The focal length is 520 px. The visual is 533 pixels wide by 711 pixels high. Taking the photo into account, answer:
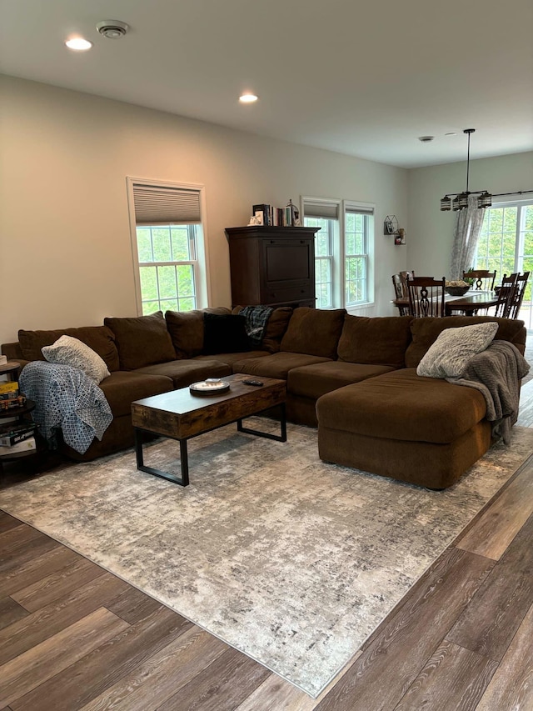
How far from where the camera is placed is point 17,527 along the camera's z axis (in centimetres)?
264

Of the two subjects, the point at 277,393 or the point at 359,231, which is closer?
the point at 277,393

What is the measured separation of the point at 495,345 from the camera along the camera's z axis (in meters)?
3.49

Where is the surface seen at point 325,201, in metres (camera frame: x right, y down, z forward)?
(0.79, -2.07, 6.99)

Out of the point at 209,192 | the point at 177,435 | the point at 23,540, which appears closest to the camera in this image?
the point at 23,540

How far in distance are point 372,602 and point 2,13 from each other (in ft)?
11.2

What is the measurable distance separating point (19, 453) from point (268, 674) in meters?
2.29

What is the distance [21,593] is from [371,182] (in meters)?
7.31

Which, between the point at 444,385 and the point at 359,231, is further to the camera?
the point at 359,231

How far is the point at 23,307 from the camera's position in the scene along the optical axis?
157 inches

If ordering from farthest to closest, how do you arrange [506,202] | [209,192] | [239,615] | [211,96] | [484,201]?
[506,202], [484,201], [209,192], [211,96], [239,615]

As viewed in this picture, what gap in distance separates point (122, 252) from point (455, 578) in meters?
3.73

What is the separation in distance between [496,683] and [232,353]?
3553 mm

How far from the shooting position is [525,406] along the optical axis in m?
4.31

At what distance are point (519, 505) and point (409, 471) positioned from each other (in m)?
0.57

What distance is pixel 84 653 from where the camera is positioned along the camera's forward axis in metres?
1.78

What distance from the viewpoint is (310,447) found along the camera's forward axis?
11.9 ft

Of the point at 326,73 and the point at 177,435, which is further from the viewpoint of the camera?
the point at 326,73

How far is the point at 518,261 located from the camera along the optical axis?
799 centimetres

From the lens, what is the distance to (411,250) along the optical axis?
9.06 m

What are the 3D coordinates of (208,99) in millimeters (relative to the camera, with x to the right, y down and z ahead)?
(-497, -2195, 4473)

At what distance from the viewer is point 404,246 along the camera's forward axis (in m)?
9.05

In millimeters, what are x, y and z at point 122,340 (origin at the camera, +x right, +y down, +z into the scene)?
(-1183, -123, 4289)
